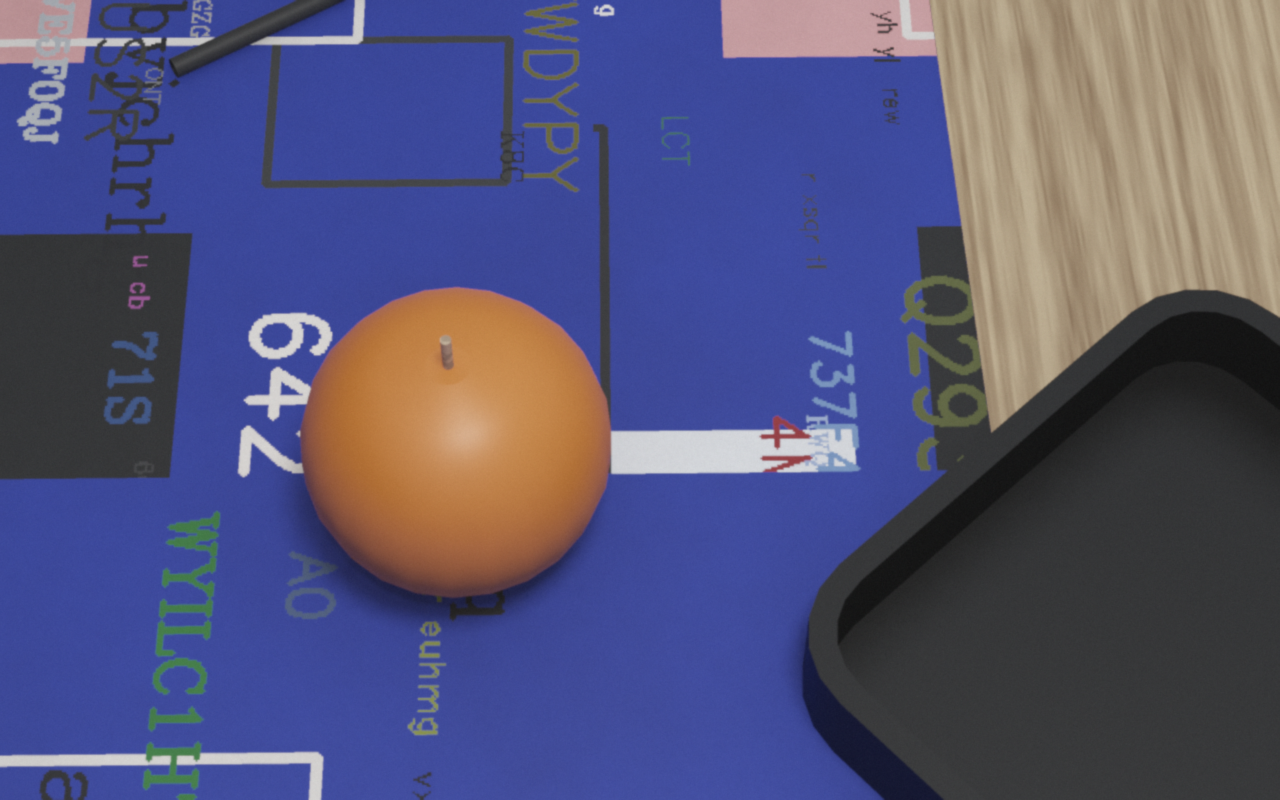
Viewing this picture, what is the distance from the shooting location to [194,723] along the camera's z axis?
610 mm

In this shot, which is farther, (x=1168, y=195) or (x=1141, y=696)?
(x=1168, y=195)

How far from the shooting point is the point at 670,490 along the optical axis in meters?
0.643

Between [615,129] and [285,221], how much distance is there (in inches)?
3.56

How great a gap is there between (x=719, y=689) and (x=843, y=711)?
39 millimetres

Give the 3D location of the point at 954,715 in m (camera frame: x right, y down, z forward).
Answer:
(0.072, 0.072, 0.607)

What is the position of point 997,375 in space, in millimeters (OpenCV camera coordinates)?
(89, -6, 660)

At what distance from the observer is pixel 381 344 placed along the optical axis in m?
0.590

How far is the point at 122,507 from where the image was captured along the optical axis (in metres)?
0.640

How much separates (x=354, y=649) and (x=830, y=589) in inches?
4.45

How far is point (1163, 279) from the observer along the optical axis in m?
0.675

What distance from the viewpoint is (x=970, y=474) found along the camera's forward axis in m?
0.615

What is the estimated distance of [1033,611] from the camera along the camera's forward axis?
2.039ft

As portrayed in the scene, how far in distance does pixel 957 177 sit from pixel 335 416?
7.63 inches

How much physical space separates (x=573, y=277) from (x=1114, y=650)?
167mm

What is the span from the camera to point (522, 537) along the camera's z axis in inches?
23.12

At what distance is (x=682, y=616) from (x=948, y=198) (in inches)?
5.56

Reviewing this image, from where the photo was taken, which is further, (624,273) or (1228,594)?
(624,273)

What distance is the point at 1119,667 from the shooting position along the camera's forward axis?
2.013 feet

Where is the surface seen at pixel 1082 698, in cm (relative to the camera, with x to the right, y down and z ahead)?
(10.2, 6.9, 60.9)
